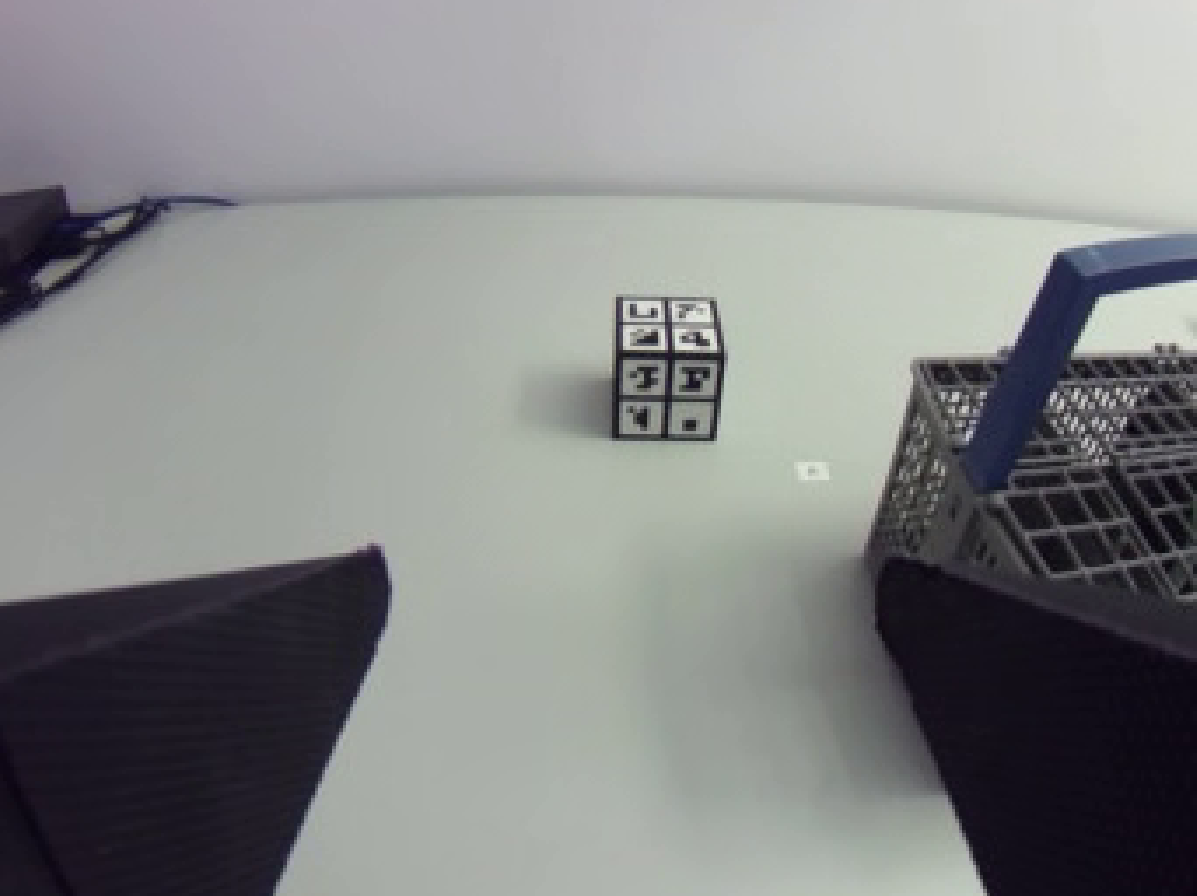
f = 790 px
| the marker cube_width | 61 mm |
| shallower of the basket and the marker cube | the basket |
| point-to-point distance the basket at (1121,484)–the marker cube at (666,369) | 242 mm |
